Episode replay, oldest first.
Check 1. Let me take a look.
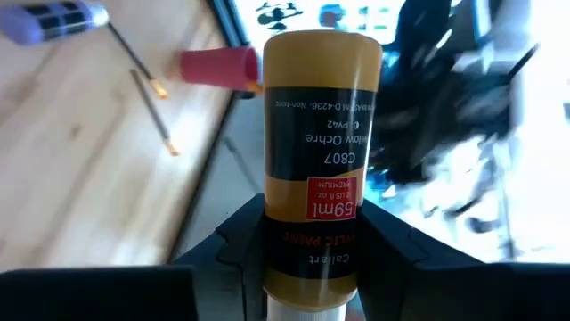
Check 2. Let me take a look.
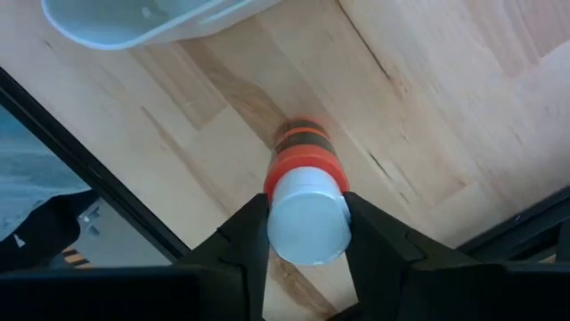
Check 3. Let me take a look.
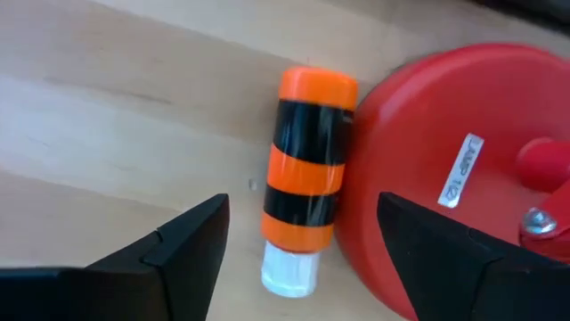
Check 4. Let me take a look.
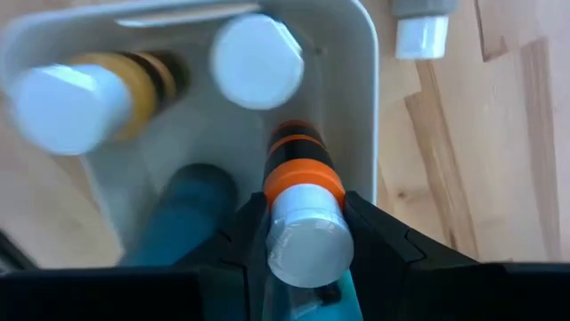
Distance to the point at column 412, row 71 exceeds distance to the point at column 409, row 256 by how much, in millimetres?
131
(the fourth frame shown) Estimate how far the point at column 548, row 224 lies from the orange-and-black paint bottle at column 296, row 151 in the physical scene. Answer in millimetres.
265
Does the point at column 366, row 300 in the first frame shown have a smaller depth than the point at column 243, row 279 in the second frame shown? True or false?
False
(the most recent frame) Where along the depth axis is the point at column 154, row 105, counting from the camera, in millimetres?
121
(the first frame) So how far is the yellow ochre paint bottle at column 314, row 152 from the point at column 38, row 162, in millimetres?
361
